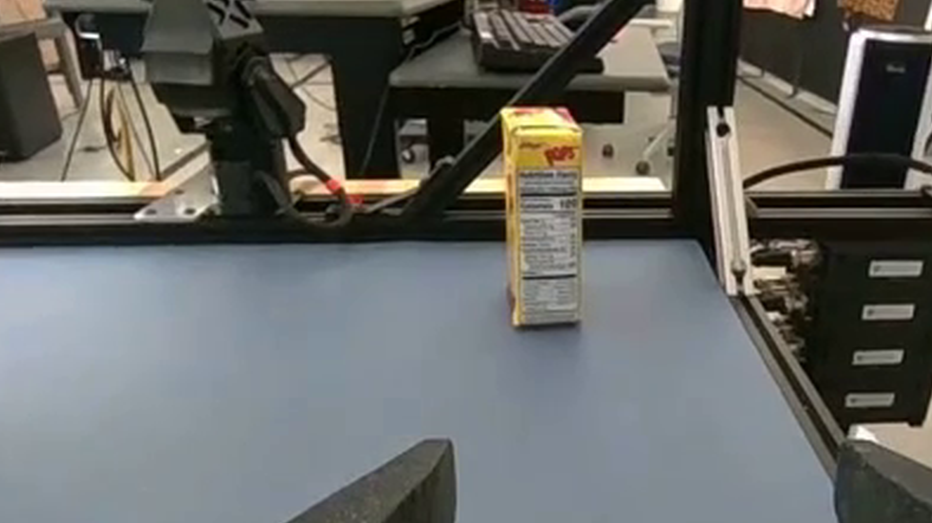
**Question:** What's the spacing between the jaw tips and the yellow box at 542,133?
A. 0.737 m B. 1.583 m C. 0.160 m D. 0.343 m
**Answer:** D

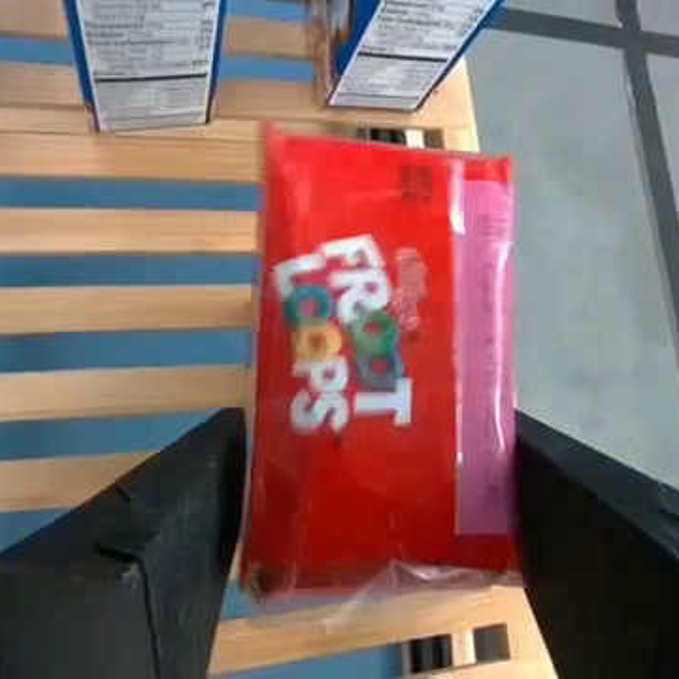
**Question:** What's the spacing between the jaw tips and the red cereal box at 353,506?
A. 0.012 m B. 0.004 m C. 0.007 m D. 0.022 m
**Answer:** D

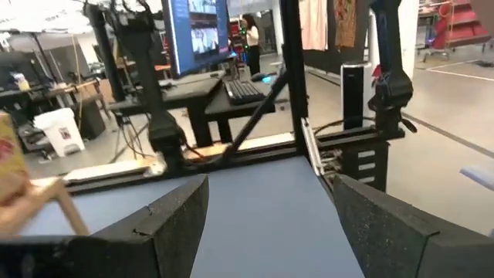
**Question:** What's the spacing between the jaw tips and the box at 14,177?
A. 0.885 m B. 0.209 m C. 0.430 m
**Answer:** C

